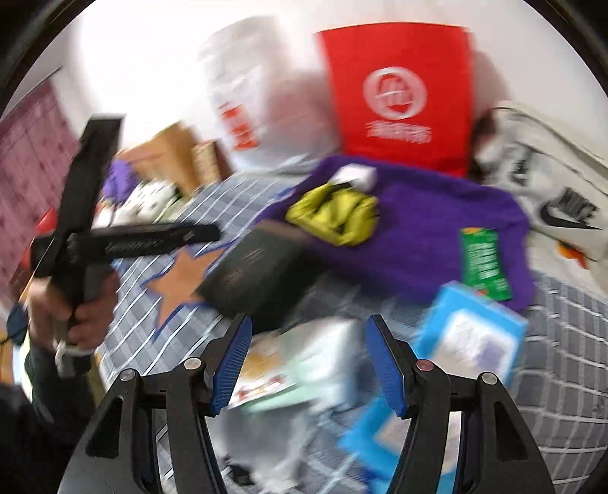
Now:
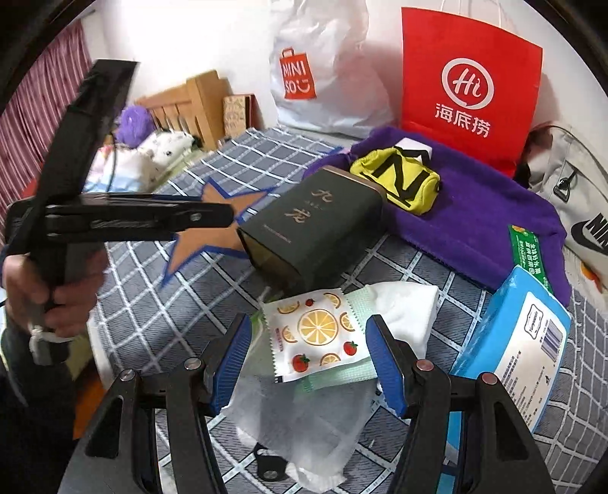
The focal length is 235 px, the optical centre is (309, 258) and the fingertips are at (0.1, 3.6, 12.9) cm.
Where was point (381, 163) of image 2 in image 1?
[321, 200]
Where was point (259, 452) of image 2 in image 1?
[228, 461]
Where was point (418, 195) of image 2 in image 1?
[351, 227]
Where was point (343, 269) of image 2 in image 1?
[284, 311]
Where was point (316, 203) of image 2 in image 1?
[253, 259]
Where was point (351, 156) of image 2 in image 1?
[294, 198]
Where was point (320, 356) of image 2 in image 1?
[255, 387]
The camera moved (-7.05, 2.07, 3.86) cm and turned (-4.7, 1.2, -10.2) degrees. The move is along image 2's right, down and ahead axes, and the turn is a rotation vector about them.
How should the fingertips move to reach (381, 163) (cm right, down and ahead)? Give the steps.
Match in image 1: (321, 200)
Lens distortion: too large to triangulate
Depth by eye: about 27.8 cm
Right of the camera: about 9.4 cm
Down from the camera: about -12.4 cm
Offset = (right, down, depth) - fingertips = (9.4, -12.4, 27.8) - (0.1, 3.6, 12.9) = (9.3, -16.0, 14.9) cm
Would the fingertips close on that exact spot? no
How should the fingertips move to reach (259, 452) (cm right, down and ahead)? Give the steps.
Match in image 1: (228, 461)
Lens distortion: too large to triangulate
Depth by eye: about 12.3 cm
Right of the camera: about -3.6 cm
Down from the camera: about 13.9 cm
Offset = (right, down, depth) - fingertips = (-3.6, 13.9, 12.3) - (0.1, 3.6, 12.9) = (-3.7, 10.3, -0.6) cm
Would the fingertips close on that exact spot? no
